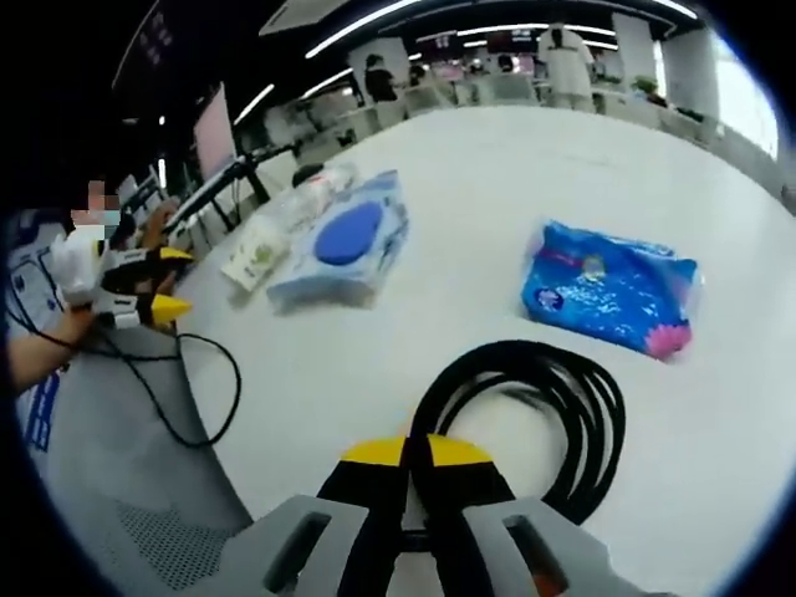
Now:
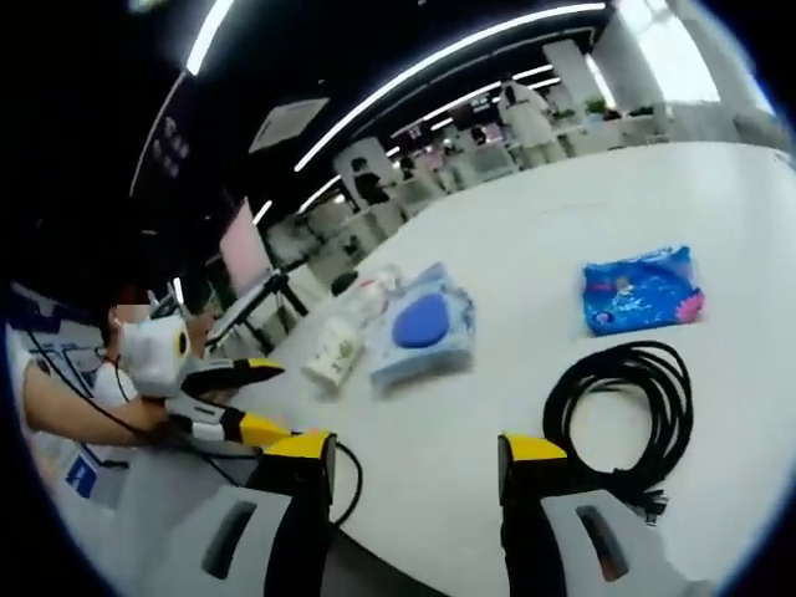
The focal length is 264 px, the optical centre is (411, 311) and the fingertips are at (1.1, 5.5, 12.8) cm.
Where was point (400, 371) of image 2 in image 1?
[298, 289]
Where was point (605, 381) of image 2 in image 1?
[518, 385]
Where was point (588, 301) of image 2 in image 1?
[538, 269]
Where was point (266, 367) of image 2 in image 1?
[177, 258]
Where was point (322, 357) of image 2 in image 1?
[237, 258]
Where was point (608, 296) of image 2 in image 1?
[568, 273]
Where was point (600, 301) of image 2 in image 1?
[554, 275]
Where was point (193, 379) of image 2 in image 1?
[110, 276]
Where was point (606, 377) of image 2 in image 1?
[520, 381]
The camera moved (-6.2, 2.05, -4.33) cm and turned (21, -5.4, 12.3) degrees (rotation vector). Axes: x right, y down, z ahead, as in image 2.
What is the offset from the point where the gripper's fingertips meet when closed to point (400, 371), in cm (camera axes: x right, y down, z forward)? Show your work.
Match in image 1: (298, 289)
Lens distortion: too large to triangulate
Depth by eye ≈ 26.0 cm
Right of the camera = (x - centre x) × depth / focal length = (400 - 411) × 26.0 / 264 = -1.1 cm
Down from the camera = (y - centre y) × depth / focal length = (371 - 311) × 26.0 / 264 = 5.9 cm
Offset = (right, down, depth) - fingertips = (-1.1, 5.9, 26.0) - (1.1, 5.5, 12.8) = (-2.2, 0.4, 13.2) cm
Between the fingers? no
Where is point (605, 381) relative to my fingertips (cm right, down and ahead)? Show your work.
Match in image 1: (518, 385)
Lens distortion: too large to triangulate
Depth by eye ≈ 15.0 cm
Right of the camera ≈ 14.1 cm
Down from the camera ≈ 5.1 cm
Offset = (right, down, depth) - fingertips = (14.1, 5.1, 15.0) - (1.1, 5.5, 12.8) = (13.0, -0.4, 2.2) cm
Between the fingers? no
